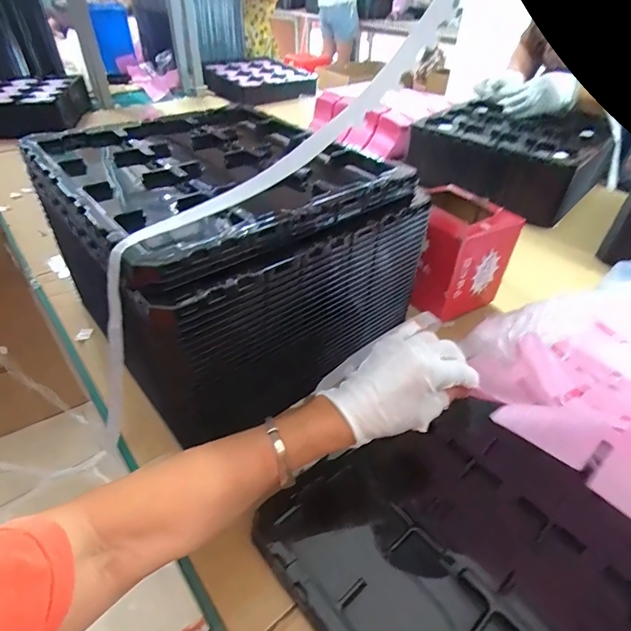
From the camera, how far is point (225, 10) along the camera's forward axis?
5.366 ft

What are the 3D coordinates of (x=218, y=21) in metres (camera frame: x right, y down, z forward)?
(-0.383, -1.165, 1.645)

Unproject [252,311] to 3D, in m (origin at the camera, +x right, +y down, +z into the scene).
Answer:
(-0.063, -0.004, 0.416)

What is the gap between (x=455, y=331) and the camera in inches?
24.26

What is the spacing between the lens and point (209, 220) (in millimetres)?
355

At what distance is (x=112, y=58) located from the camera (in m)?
1.703

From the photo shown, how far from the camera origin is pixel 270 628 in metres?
0.335

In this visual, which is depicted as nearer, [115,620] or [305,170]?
[305,170]

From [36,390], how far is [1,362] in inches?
5.77

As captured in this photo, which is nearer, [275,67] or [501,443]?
[501,443]

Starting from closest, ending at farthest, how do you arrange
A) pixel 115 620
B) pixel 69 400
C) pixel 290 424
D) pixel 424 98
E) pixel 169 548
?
pixel 169 548 → pixel 290 424 → pixel 115 620 → pixel 424 98 → pixel 69 400

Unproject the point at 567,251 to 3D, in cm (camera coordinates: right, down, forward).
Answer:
(50.9, -13.0, 83.9)

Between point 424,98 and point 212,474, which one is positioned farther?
point 424,98

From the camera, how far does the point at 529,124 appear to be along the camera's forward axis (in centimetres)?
93.7

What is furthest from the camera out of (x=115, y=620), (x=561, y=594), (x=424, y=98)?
(x=424, y=98)

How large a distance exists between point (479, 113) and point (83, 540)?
3.646ft

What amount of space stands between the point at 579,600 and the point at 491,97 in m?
1.037

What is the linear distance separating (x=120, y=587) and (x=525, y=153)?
926 mm

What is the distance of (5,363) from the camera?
1.159 metres

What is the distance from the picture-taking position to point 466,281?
58.7 cm

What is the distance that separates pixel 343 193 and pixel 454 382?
21.4 centimetres

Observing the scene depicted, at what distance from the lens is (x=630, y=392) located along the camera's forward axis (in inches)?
19.76

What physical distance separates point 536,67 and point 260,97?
864 mm
